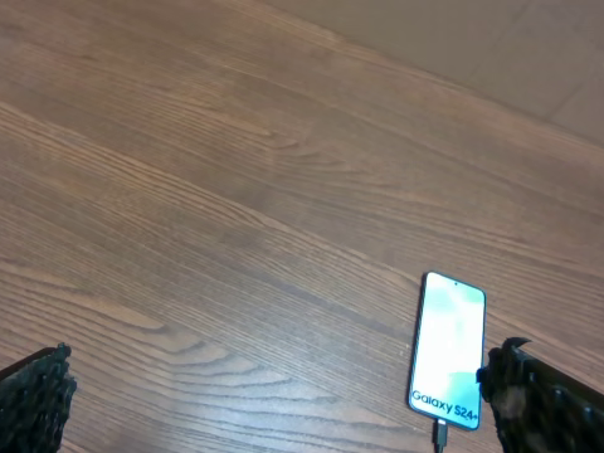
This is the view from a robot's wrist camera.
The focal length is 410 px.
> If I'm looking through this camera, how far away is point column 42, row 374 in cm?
7.9
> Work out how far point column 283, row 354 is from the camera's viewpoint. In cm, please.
40.9
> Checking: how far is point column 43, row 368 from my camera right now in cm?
8.0
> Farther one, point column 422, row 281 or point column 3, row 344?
point column 422, row 281
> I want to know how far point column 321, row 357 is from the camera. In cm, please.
41.7
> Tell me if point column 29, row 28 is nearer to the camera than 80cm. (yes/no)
yes
